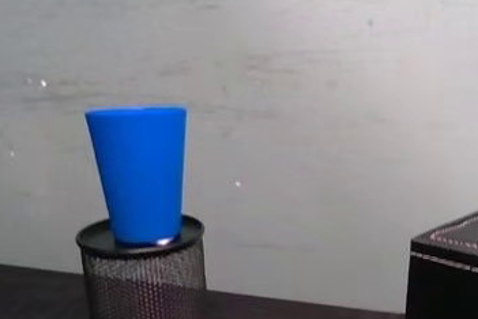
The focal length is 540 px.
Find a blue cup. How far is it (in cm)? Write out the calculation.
Location: (138, 142)
Edge pixels: (100, 175), (183, 175)
Span in the image = 183 - 100 = 83 px
Real span ≈ 5.1 cm
Depth = focal length * real span / span in the image = 540 * 5.1 / 83 = 33.2 cm
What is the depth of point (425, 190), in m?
0.685
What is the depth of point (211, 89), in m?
0.745
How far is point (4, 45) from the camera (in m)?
0.844
